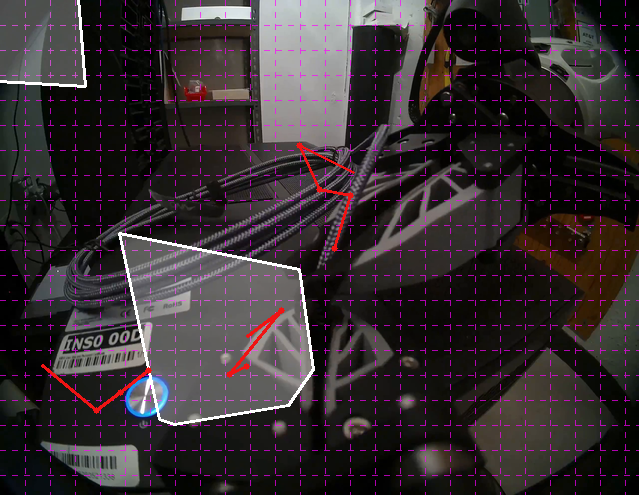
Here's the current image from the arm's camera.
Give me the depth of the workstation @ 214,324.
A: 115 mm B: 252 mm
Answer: A
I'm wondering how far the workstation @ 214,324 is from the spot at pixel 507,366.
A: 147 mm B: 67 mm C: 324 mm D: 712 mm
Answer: A
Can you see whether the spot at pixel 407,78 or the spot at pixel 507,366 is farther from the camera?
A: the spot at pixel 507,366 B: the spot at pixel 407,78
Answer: B
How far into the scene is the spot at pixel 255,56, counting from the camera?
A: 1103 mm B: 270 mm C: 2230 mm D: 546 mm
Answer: A
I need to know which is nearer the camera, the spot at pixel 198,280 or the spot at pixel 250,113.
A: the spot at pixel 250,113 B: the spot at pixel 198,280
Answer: B
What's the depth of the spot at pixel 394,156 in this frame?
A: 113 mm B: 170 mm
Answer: A
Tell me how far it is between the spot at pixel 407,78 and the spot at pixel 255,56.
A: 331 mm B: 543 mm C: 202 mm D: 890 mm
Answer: D
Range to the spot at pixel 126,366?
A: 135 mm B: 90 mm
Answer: B
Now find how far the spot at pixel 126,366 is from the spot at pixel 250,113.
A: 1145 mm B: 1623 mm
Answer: B
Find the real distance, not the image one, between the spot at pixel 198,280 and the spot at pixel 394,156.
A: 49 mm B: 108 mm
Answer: B
